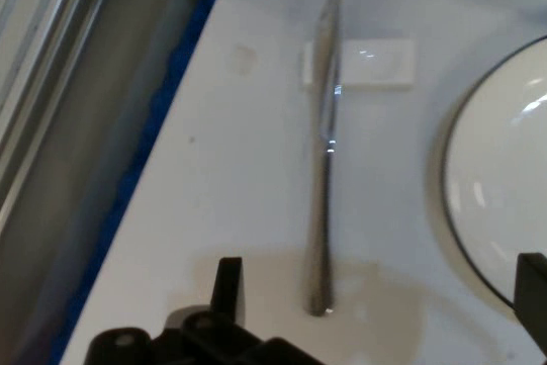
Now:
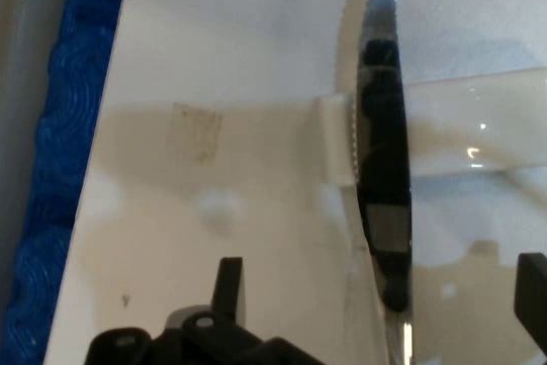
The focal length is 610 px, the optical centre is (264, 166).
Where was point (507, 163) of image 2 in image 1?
[387, 81]
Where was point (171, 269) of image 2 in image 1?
[216, 128]
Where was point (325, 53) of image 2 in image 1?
[312, 26]
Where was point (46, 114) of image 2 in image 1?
[157, 92]
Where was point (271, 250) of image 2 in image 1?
[269, 122]
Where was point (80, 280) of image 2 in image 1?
[169, 129]
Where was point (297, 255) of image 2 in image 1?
[282, 126]
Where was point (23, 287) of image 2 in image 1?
[118, 205]
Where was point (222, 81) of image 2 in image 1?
[260, 35]
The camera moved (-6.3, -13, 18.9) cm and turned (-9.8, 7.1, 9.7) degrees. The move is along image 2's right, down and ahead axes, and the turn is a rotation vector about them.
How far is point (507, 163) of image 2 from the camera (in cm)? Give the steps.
Match in image 1: (387, 81)
Lens distortion: small
Corrected for the turn = (387, 81) rotated by (9.8, -7.1, -9.7) degrees = (288, -40)
Disparity in x = 288 - 507 = -219 px
Pixels from centre = 288 - 264 = 24 px
Depth = (focal length * move right - pixels from centre * move ahead) / disparity = (610 * (-6.3) - 24 * 18.9) / (-219) = (-3843 - 453.6) / (-219) = -4296.6 / (-219) = 19.6 cm
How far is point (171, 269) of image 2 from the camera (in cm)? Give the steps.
Match in image 1: (216, 128)
Lens distortion: small
Corrected for the turn = (216, 128) rotated by (9.8, -7.1, -9.7) degrees = (122, 35)
Disparity in y = 35 - 269 = -234 px
Pixels from centre = 35 - 166 = -131 px
Depth = (focal length * move down - pixels from centre * move ahead) / disparity = (610 * (-13) - (-131) * 18.9) / (-234) = (-7930 - (-2475.9)) / (-234) = -5454.1 / (-234) = 23.3 cm
